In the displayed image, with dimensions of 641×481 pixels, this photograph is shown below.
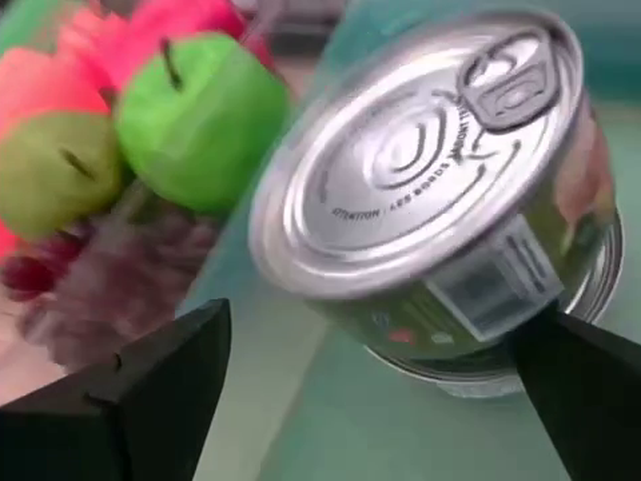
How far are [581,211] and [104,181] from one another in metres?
0.182

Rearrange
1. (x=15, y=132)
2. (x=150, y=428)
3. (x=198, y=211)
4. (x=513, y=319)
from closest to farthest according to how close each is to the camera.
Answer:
(x=150, y=428), (x=513, y=319), (x=198, y=211), (x=15, y=132)

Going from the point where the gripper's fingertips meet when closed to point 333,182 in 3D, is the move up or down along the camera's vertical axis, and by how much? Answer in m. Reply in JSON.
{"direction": "up", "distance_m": 0.034}

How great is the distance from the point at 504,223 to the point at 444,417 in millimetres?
98

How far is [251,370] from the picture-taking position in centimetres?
19.1

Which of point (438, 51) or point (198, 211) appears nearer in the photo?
point (438, 51)

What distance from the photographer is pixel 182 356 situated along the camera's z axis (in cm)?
7.9

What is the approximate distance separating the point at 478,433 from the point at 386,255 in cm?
9.2

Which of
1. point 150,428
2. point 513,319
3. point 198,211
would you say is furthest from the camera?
point 198,211

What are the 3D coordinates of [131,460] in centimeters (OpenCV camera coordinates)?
(-2.8, 3.2, 6.3)

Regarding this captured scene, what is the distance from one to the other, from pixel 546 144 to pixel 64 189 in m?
0.196

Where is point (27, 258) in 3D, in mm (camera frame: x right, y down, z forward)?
(-138, 8, 204)

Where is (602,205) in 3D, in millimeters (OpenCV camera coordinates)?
(58, -7, 87)

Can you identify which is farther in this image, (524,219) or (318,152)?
(318,152)

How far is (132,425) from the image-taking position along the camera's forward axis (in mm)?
63

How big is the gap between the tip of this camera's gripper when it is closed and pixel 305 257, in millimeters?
25

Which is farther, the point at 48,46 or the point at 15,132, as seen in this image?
the point at 48,46

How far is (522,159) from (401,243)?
26mm

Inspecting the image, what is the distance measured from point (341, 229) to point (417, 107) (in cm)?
3.3

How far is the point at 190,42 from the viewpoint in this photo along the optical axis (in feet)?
0.643

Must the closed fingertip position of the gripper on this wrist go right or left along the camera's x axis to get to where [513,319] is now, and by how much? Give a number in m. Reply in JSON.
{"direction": "right", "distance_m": 0.028}

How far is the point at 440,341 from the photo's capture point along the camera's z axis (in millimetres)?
92

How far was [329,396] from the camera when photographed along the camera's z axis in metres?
0.169

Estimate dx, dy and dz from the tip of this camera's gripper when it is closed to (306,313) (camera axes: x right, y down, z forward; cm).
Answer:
(-1.8, 1.3, 8.2)

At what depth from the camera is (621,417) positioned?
69mm

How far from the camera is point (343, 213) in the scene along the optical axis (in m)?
0.097

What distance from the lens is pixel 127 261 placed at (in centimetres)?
16.6
